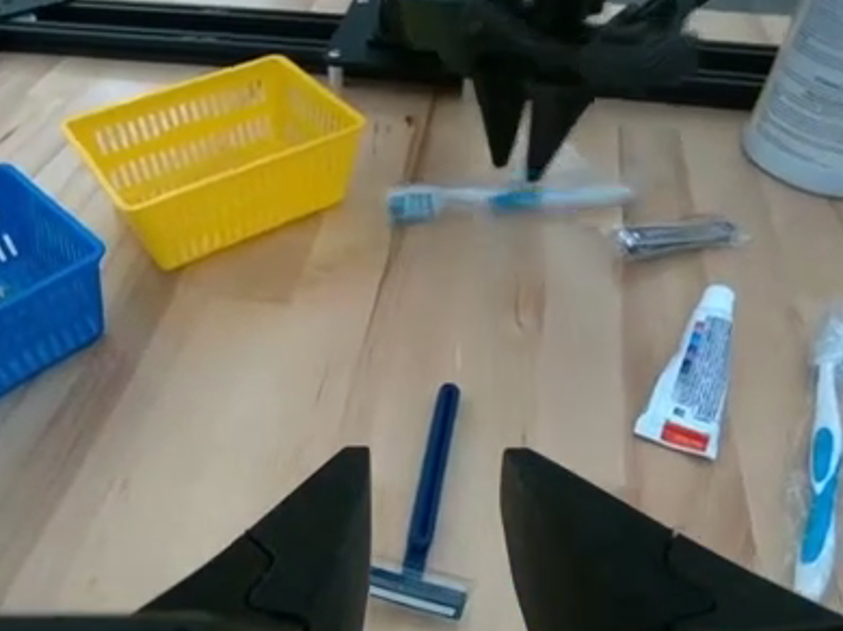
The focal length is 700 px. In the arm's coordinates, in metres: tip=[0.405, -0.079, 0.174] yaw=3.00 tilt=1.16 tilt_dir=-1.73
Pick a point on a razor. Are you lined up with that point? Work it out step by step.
Razor: at (424, 508)
Where the gripper would land if it went straight down: below the picture
Error right in the picture ≈ 0.014 m
Error up in the picture ≈ 0.106 m
Picture right, in the arm's axes = (cos(yaw), sin(yaw)) = (cos(3.00), sin(3.00)) = (-0.990, 0.141)
Picture up, in the arm's axes = (-sin(yaw), cos(yaw)) = (-0.141, -0.990)
Move = error right * picture right + error up * picture up = 0.014 * (-0.990, 0.141) + 0.106 * (-0.141, -0.990) = (-0.029, -0.103) m
Target = tip + move = (0.405, -0.079) + (-0.029, -0.103) = (0.376, -0.182) m
Length of the move = sqrt((-0.029)^2 + (-0.103)^2) = 0.107 m
Lined up (within 0.02 m)? 0.107 >= 0.02, so no
